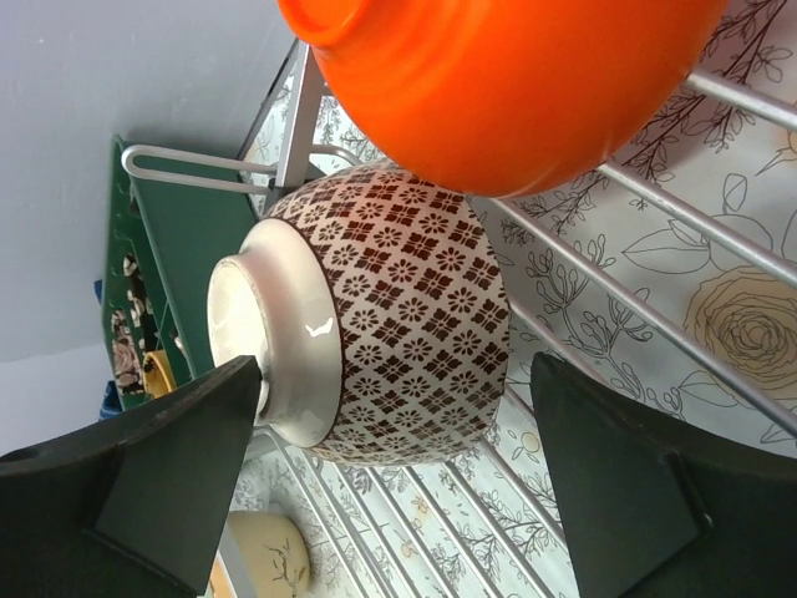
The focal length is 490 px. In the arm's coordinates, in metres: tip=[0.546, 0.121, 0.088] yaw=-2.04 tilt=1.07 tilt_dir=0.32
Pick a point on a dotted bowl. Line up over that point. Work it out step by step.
Dotted bowl: pixel (399, 318)
Spot straight below the gripper: (394, 367)
Error right in the image ≈ 0.010 m
Error up in the image ≈ 0.018 m
Image right, in the arm's axes = (cos(yaw), sin(yaw)) = (cos(-2.04), sin(-2.04)) = (-0.452, -0.892)
Image up, in the arm's axes = (-sin(yaw), cos(yaw)) = (0.892, -0.452)
Move = error right × image right + error up × image up = 0.010 × (-0.452, -0.892) + 0.018 × (0.892, -0.452) = (0.012, -0.017) m
New position = tip + move = (0.546, 0.121) + (0.012, -0.017) = (0.558, 0.104) m
Length of the move = √(0.012² + (-0.017)²) = 0.021 m
Lined up already (within 0.02 m)? 0.021 ≥ 0.02, so no
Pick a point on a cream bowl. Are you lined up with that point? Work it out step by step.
Cream bowl: pixel (268, 555)
Spot straight below the gripper: (394, 367)
Error right in the image ≈ -0.201 m
Error up in the image ≈ -0.213 m
Image right, in the arm's axes = (cos(yaw), sin(yaw)) = (cos(-2.04), sin(-2.04)) = (-0.452, -0.892)
Image up, in the arm's axes = (-sin(yaw), cos(yaw)) = (0.892, -0.452)
Move = error right × image right + error up × image up = -0.201 × (-0.452, -0.892) + (-0.213) × (0.892, -0.452) = (-0.099, 0.276) m
New position = tip + move = (0.546, 0.121) + (-0.099, 0.276) = (0.447, 0.397) m
Length of the move = √((-0.099)² + 0.276²) = 0.293 m
Lined up (within 0.02 m)? 0.293 ≥ 0.02, so no
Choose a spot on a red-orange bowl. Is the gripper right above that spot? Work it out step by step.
Red-orange bowl: pixel (498, 75)
Spot straight below the gripper: (394, 367)
Error right in the image ≈ 0.047 m
Error up in the image ≈ 0.072 m
Image right, in the arm's axes = (cos(yaw), sin(yaw)) = (cos(-2.04), sin(-2.04)) = (-0.452, -0.892)
Image up, in the arm's axes = (-sin(yaw), cos(yaw)) = (0.892, -0.452)
Move = error right × image right + error up × image up = 0.047 × (-0.452, -0.892) + 0.072 × (0.892, -0.452) = (0.043, -0.074) m
New position = tip + move = (0.546, 0.121) + (0.043, -0.074) = (0.589, 0.047) m
Length of the move = √(0.043² + (-0.074)²) = 0.086 m
Lined up (within 0.02 m)? 0.086 ≥ 0.02, so no
